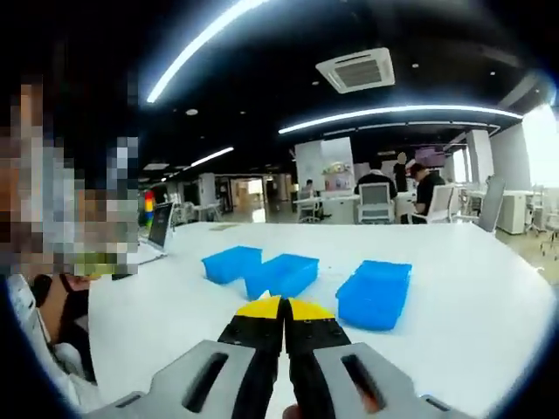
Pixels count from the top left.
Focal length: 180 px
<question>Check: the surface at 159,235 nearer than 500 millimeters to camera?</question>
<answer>No</answer>
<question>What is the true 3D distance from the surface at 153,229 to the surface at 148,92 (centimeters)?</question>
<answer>About 231.7 centimeters.</answer>
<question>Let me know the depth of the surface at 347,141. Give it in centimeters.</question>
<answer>Somewhere near 373.9 centimeters.</answer>
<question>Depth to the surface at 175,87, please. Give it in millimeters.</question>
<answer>1884 millimeters from the camera.</answer>
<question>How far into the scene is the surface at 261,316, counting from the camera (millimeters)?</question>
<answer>Roughly 83 millimeters from the viewpoint.</answer>
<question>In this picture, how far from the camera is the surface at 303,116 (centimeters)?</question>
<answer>343.9 centimeters, roughly.</answer>
